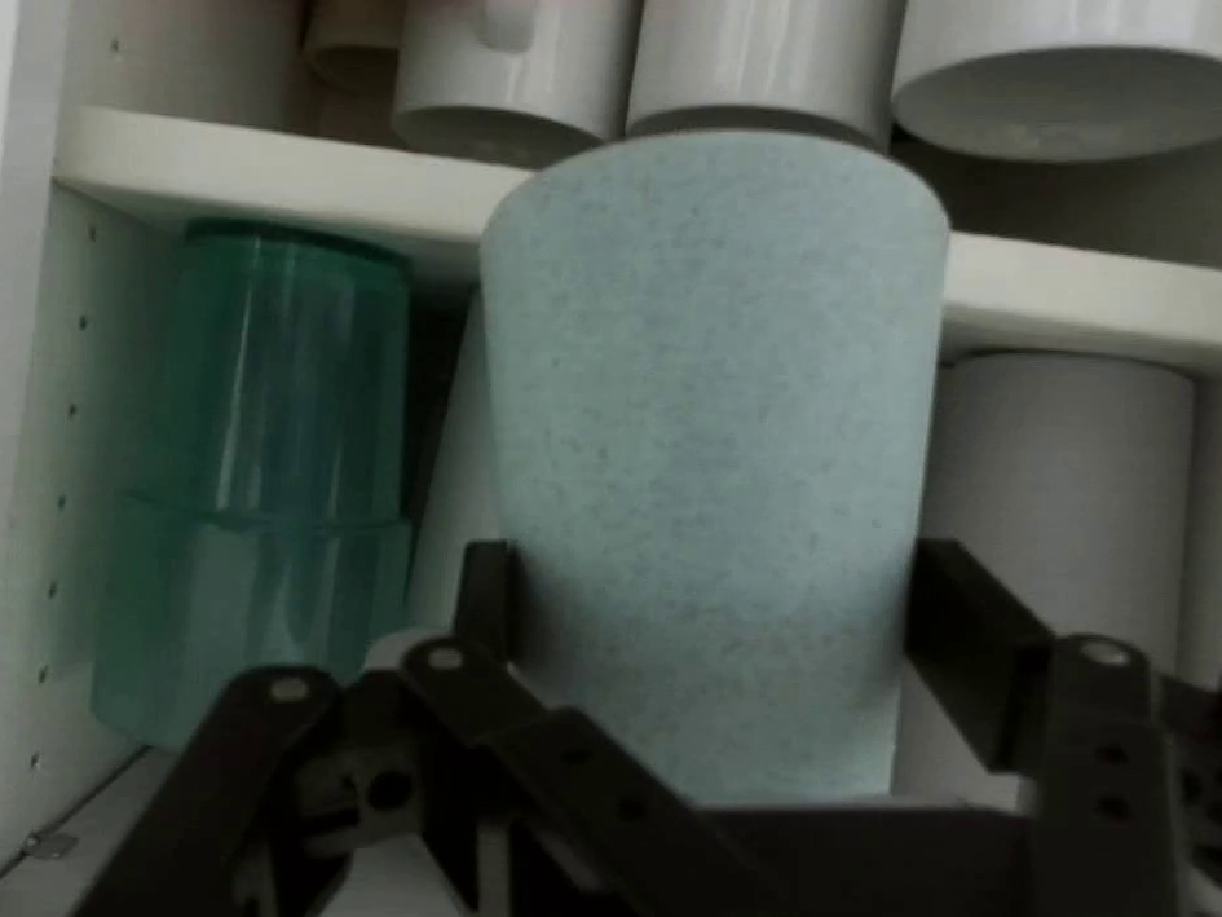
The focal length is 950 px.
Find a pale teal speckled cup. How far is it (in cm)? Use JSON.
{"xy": [717, 260], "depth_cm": 13.6}
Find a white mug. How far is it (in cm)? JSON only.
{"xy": [515, 66], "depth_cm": 36.2}
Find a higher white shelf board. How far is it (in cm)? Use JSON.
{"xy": [1205, 321], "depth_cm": 23.6}
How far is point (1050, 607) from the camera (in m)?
0.27
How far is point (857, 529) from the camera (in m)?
0.14
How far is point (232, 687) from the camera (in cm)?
11.4
